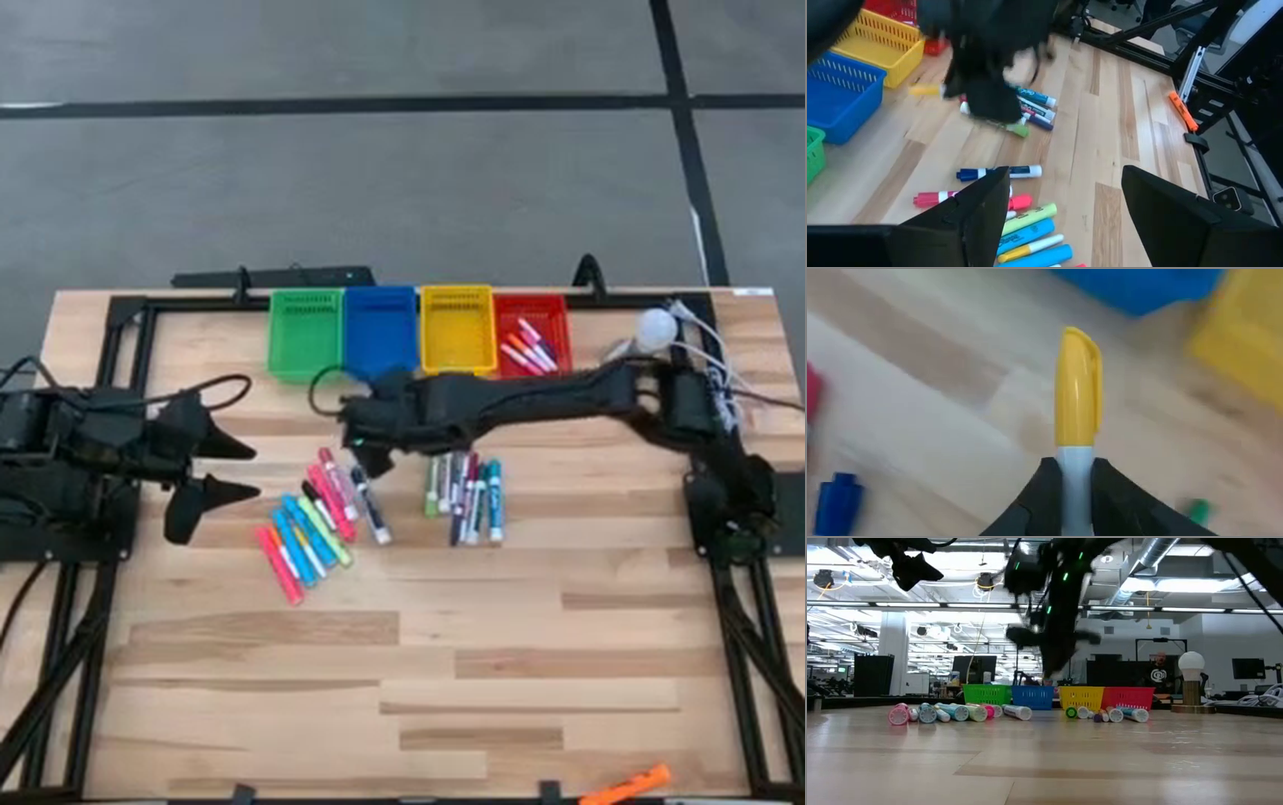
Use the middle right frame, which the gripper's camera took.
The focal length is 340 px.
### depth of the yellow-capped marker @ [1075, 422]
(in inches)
That's 4.0 in.

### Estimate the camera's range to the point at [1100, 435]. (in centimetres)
Maybe 18.6 cm.

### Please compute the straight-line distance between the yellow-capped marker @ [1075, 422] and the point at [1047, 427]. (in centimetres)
Roughly 8.3 cm in a straight line.

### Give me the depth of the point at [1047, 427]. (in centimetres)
Approximately 18.3 cm.

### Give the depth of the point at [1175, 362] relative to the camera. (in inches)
7.9 in from the camera.

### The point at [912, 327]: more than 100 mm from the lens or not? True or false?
True

